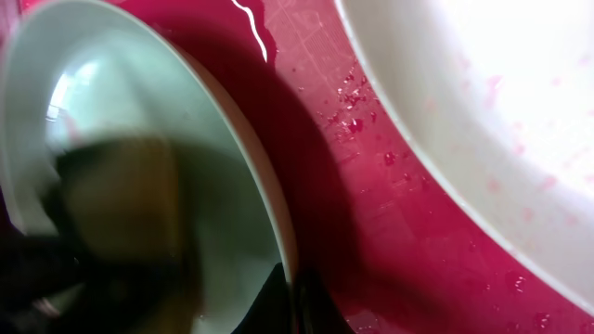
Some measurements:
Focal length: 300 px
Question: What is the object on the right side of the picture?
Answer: A white dish with pinkish spots

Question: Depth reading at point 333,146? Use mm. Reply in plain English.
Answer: Point 333,146 sits about 86 millimetres away.

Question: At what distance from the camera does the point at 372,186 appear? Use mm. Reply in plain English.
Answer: 82 millimetres.

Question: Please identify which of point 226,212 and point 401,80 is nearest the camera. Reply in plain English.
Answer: Point 401,80 is closer.

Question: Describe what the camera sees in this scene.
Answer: A close-up shows a pale, rounded dish on the left and a white dish with pinkish spots on the right, both on a wet, deep pink surface. Droplets and a small pool of liquid can be seen between them. Dark gripper parts and a blurry brown shape appear on the left, and a dark pointed shape is at the bottom.

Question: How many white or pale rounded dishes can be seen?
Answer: There are two.

